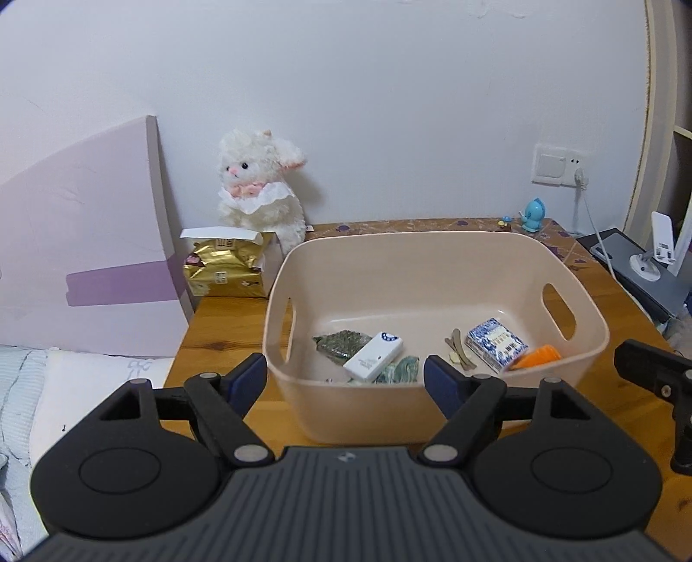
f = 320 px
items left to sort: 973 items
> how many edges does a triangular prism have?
nine edges
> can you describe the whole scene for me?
a robot gripper is facing a wooden table with a big open bin on it, and a few small items are lying inside the bin. a fluffy stuffed animal sits behind it near a gold package, against a pale wall. there's some bedding off to the left and a few gadgets on the right.
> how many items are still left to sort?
973 items
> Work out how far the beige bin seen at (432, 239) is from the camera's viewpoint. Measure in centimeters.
36.4 cm
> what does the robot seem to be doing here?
sorting or picking small items from a bin
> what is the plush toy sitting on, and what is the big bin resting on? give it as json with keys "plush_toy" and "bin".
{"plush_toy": "box with gold packaging", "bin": "wooden table"}
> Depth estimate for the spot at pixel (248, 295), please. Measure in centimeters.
47.7 cm
